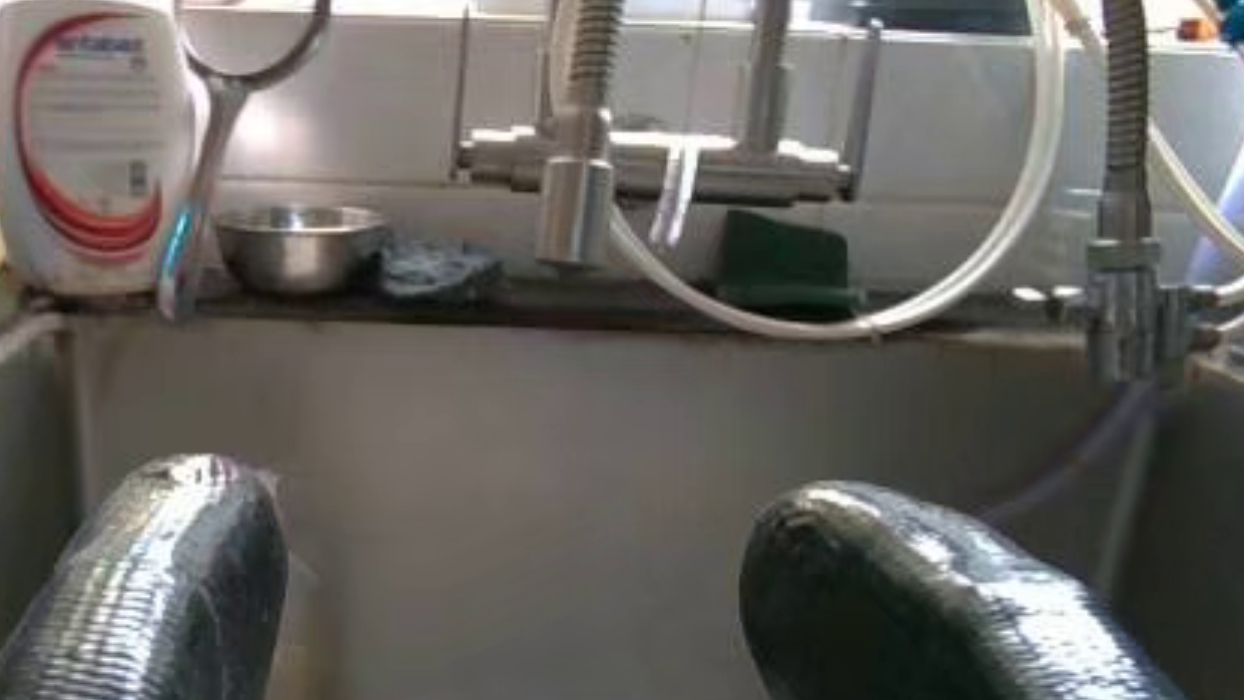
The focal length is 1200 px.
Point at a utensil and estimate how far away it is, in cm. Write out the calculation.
Location: (295, 250)
Edges: (220, 250), (380, 250)
Size in the image = 380 − 220 = 160 px
Physical size ≈ 7.5 cm
Distance = focal length × physical size / size in the image = 1200 × 7.5 / 160 = 56.2 cm
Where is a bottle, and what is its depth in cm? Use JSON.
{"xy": [94, 94], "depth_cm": 53.4}
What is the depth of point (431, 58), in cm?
57.6
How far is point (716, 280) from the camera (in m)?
0.592
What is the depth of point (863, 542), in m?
0.085
